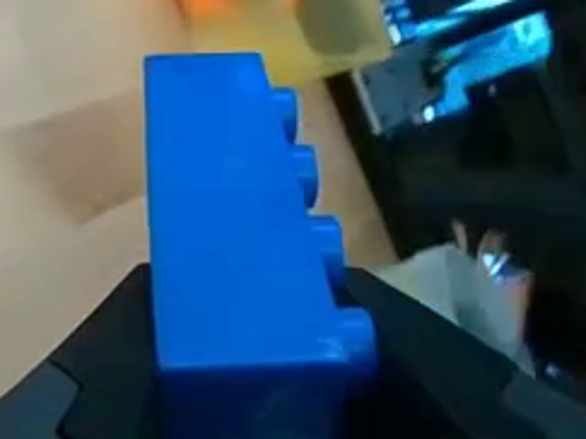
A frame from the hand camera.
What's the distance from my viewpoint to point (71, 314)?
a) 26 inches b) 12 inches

b

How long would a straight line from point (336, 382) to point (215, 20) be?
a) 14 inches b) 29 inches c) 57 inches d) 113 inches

a

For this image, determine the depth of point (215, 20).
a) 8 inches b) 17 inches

b

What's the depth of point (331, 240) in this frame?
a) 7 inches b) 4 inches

b

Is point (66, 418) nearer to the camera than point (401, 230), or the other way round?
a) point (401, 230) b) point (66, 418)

b

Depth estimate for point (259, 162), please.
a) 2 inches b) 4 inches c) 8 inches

b

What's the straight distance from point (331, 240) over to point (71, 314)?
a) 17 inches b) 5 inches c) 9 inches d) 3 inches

c

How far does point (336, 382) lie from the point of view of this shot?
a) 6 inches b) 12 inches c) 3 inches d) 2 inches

c

